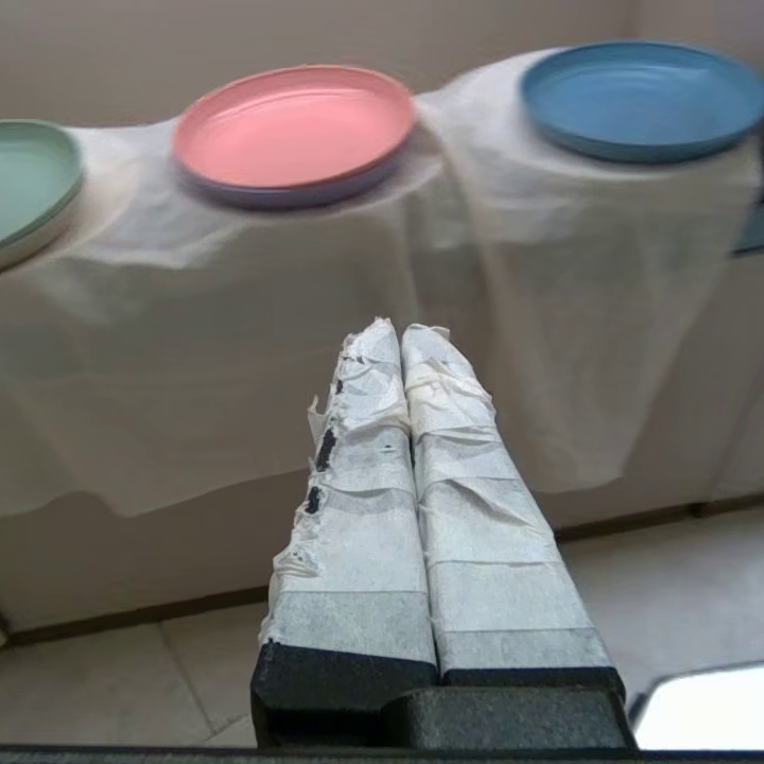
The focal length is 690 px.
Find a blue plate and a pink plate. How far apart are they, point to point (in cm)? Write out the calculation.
Blue plate: at (635, 102), depth ~ 60.8 cm
Pink plate: at (300, 125), depth ~ 59.7 cm
Difference in the image plane ~ 29.7 cm
Depth difference = 60.8 - 59.7 = 1.1 cm
Distance = sqrt(difference in the image plane**2 + depth difference**2) = sqrt(29.7**2 + 1.1**2) = 29.7 cm
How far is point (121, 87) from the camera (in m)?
0.75
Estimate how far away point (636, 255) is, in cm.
53.8
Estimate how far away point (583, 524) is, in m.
0.83
